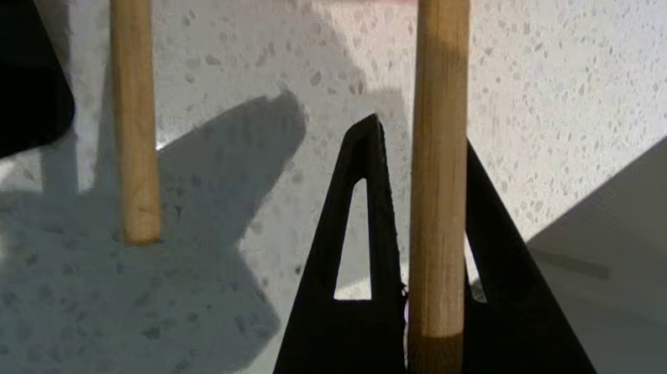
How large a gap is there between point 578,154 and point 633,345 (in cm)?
35.7

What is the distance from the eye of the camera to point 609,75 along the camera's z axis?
0.761ft

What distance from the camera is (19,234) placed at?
4.77 inches

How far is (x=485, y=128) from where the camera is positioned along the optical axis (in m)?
0.195

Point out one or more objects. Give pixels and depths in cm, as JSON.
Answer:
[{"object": "countertop", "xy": [247, 103], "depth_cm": 14.5}]

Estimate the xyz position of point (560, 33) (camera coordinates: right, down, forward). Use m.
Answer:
(0.091, -0.062, 0.212)

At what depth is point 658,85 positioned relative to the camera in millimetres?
254

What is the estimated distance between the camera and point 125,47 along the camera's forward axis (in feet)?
0.314

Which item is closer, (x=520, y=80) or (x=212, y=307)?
(x=212, y=307)

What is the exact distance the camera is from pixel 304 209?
0.159 m

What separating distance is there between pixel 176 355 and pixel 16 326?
38 mm

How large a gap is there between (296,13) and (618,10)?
0.528 feet

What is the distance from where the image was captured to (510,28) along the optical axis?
0.196 metres

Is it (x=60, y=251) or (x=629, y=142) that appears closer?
(x=60, y=251)

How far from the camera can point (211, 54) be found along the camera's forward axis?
0.139 metres

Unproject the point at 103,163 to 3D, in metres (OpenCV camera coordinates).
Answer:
(-0.054, -0.006, 0.129)

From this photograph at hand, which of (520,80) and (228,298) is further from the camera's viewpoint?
(520,80)

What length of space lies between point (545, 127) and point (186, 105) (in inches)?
5.61
